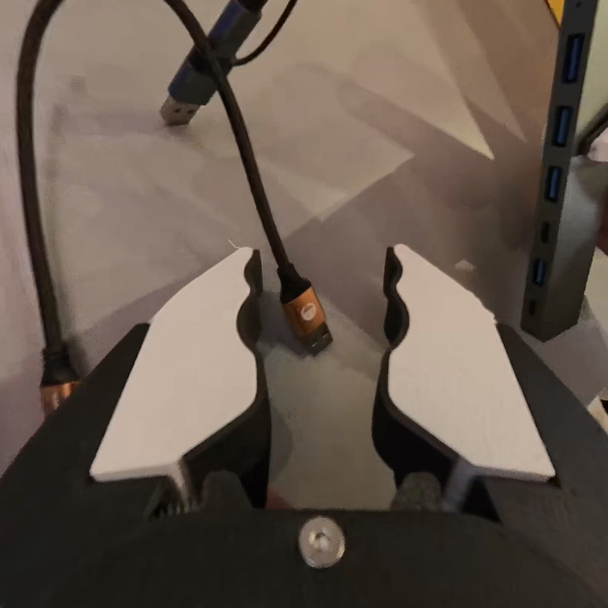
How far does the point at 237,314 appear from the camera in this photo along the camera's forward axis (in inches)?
3.75

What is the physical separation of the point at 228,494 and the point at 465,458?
3.8 centimetres

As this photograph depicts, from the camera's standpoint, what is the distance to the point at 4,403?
0.414 ft

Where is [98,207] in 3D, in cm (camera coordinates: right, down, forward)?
(-7.3, -3.5, 13.8)

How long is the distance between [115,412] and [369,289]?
0.417ft

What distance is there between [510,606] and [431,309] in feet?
0.198

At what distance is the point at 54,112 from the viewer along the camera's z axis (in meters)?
0.135

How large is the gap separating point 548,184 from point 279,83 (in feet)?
0.399

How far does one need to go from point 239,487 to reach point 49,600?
24 millimetres

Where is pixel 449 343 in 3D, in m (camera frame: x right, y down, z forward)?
(0.033, 0.009, 0.084)

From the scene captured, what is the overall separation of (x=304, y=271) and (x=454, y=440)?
0.111 meters

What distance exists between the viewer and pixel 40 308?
0.417 ft

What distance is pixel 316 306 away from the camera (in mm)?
151

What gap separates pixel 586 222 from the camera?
131 millimetres

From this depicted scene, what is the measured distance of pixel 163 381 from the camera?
0.079 m

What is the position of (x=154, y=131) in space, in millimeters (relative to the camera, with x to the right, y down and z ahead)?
(-58, -68, 147)

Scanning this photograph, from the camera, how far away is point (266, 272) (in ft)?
0.526

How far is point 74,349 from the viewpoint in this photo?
13.4 cm
